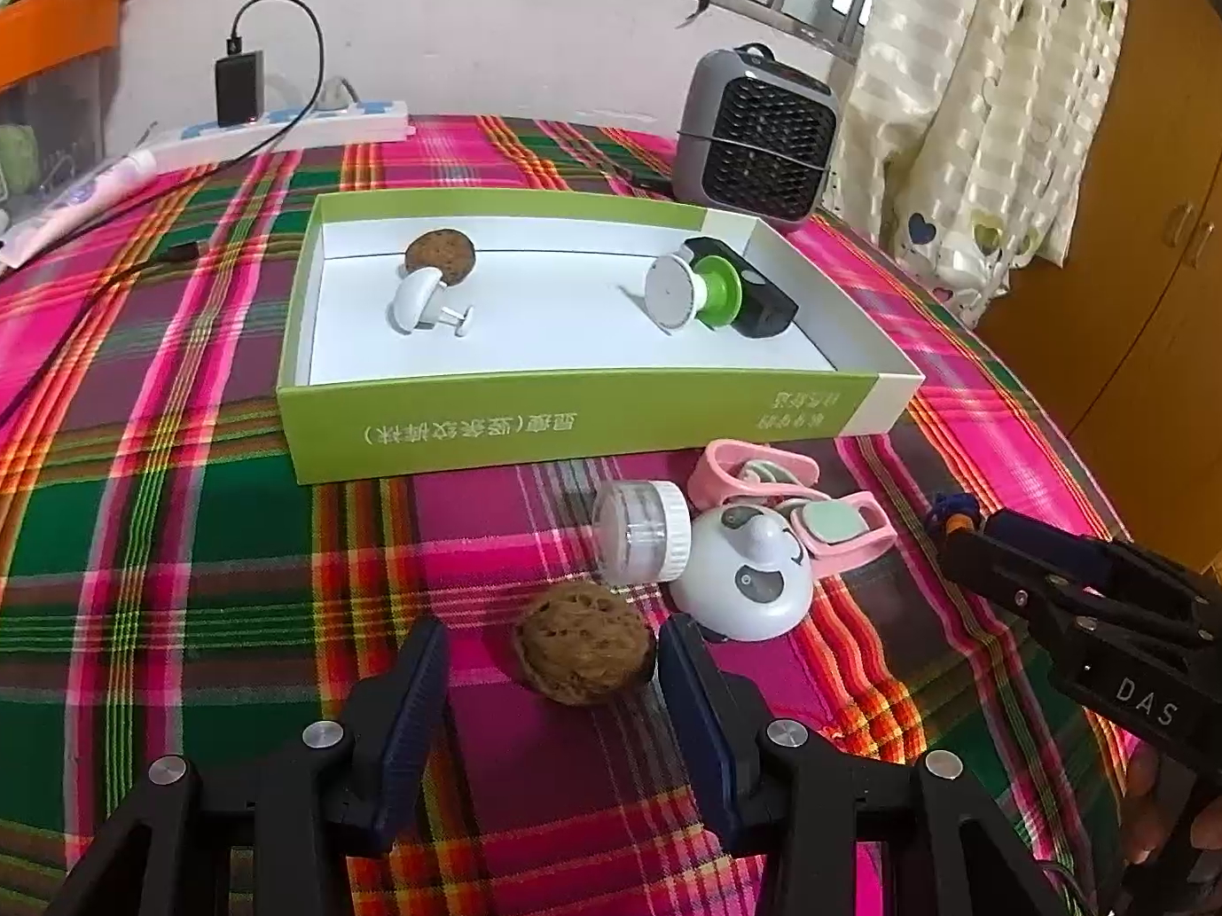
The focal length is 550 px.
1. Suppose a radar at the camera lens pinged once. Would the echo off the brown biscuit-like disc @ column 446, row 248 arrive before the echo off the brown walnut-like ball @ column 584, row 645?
no
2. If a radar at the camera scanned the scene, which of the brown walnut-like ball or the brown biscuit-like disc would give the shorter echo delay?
the brown walnut-like ball
